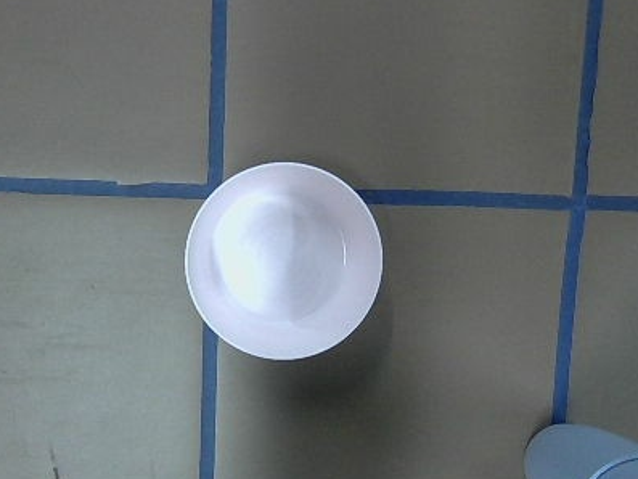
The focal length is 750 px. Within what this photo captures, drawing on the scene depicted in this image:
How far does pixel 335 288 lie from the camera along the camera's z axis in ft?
1.611

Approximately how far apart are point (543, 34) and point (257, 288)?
0.244 m

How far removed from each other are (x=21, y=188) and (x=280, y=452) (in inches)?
9.71

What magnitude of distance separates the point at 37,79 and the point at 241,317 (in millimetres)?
199

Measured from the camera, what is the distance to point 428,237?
0.504 m

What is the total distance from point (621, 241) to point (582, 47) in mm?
129

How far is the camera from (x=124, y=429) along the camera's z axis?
50.0 cm

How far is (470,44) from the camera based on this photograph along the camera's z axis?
494 mm

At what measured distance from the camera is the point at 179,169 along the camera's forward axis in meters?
0.488

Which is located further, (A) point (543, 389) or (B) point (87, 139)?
(A) point (543, 389)

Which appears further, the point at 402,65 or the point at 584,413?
the point at 584,413

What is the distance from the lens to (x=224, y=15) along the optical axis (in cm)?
48.0

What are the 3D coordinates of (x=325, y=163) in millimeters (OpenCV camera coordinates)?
(4, -49, 495)

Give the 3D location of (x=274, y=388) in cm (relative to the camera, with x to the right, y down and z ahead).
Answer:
(-3.1, 10.1, 50.6)

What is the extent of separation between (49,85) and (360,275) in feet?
0.759

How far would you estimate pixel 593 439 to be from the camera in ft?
1.535

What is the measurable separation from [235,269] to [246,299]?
0.022 meters

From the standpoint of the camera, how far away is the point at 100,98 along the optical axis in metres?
0.480

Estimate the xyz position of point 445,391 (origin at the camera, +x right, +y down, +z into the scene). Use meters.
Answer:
(0.087, 0.104, 0.516)

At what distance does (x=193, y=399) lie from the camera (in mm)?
502

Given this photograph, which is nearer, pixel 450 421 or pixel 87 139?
pixel 87 139
